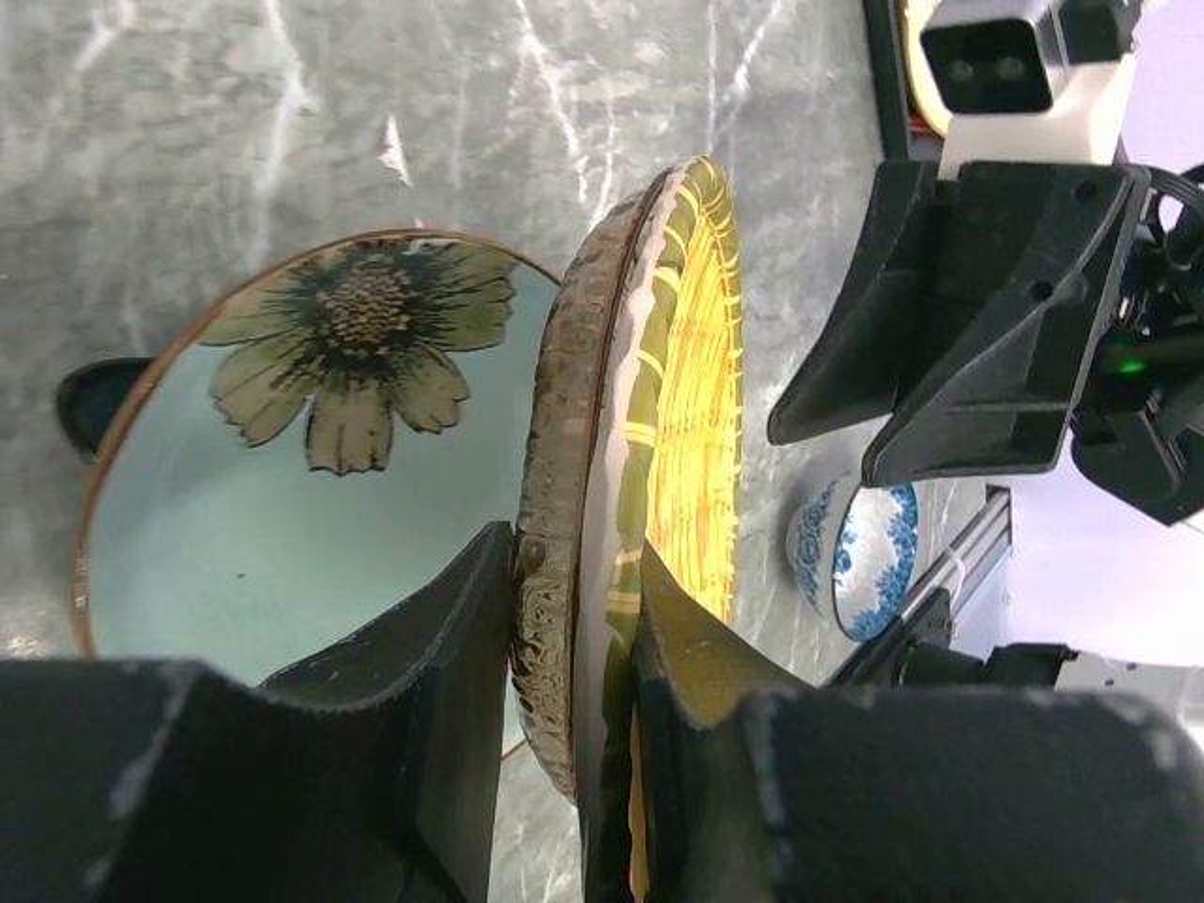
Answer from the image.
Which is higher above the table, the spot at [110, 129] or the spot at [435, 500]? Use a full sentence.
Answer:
Of the spot at [110, 129] and the spot at [435, 500], the spot at [435, 500] is higher.
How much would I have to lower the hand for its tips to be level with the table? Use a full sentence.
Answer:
The fingertips are 0.160 m off the table.
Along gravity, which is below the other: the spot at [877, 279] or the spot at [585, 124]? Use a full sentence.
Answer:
Of the spot at [877, 279] and the spot at [585, 124], the spot at [585, 124] is lower.
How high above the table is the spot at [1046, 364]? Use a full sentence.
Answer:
Relative to the table, the height of the spot at [1046, 364] is 0.191 m.
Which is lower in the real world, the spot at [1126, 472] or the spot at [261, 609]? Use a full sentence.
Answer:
The one that's lower is the spot at [261, 609].
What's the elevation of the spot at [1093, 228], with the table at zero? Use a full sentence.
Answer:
Measured up from the table, the spot at [1093, 228] is at 0.205 m.
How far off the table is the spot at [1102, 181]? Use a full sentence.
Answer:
Measured up from the table, the spot at [1102, 181] is at 0.205 m.
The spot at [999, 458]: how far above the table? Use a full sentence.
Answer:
The spot at [999, 458] is 0.182 m above the table.
